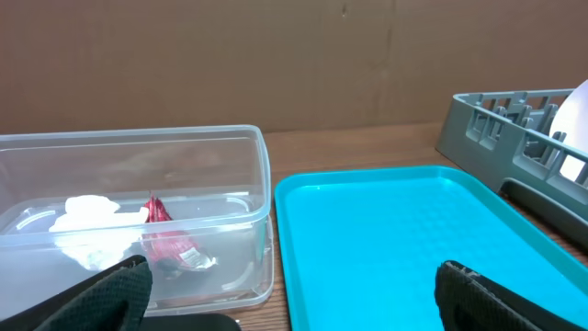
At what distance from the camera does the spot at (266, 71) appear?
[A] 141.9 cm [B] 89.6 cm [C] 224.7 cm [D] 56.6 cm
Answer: [D] 56.6 cm
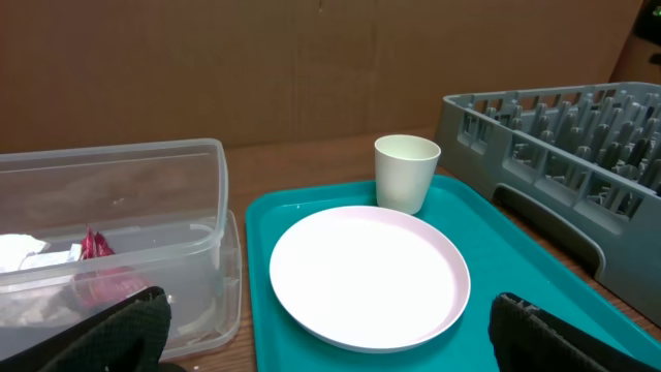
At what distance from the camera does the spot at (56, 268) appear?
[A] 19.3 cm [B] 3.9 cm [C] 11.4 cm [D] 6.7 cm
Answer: [A] 19.3 cm
